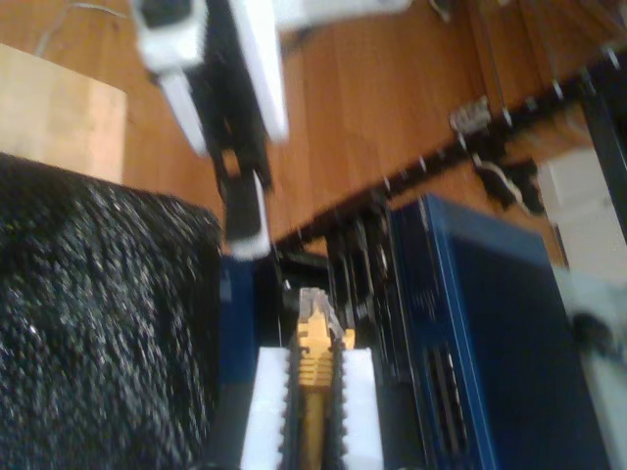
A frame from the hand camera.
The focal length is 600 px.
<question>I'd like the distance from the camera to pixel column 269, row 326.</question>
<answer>68 centimetres</answer>
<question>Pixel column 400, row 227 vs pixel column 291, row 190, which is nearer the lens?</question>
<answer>pixel column 400, row 227</answer>
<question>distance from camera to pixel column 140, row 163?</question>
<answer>172 centimetres</answer>
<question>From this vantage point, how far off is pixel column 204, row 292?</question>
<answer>61 centimetres</answer>
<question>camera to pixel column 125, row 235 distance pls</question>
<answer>57 centimetres</answer>
